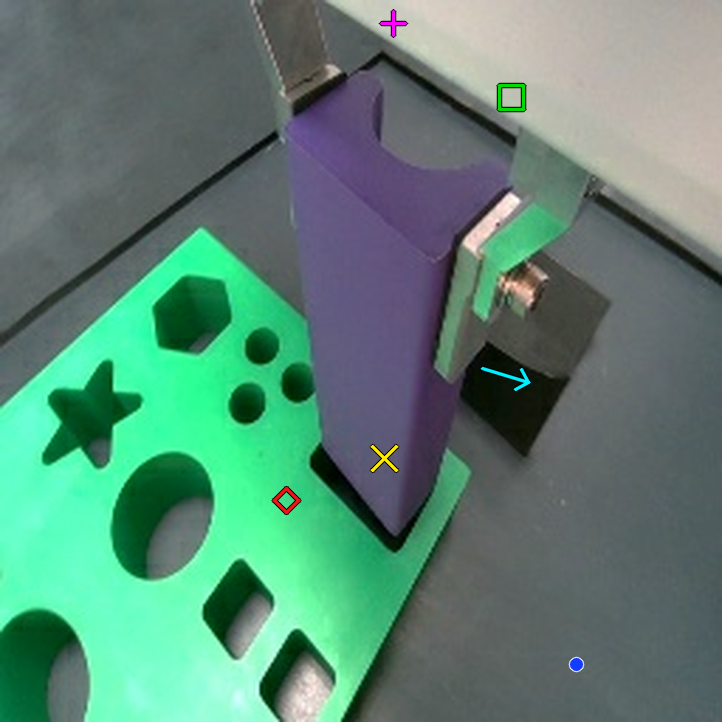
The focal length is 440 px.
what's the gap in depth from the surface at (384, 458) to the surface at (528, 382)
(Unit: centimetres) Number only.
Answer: 8.0
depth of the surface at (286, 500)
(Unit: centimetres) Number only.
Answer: 23.5
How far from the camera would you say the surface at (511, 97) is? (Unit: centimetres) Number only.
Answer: 7.1
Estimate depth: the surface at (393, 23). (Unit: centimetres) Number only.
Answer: 8.2
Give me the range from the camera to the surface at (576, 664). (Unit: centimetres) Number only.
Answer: 24.7
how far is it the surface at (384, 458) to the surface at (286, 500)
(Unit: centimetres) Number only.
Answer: 7.4
